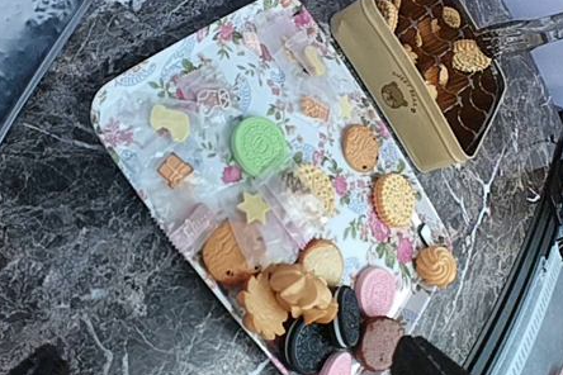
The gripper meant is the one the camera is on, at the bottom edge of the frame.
my fingertips and the gold tin at (439, 137): how far apart (mm)?
Answer: 332
fingers -> the flowery tray at (244, 44): lateral, vertical, depth (mm)? Positive means right and up and forward.
Answer: (12, 19, 268)
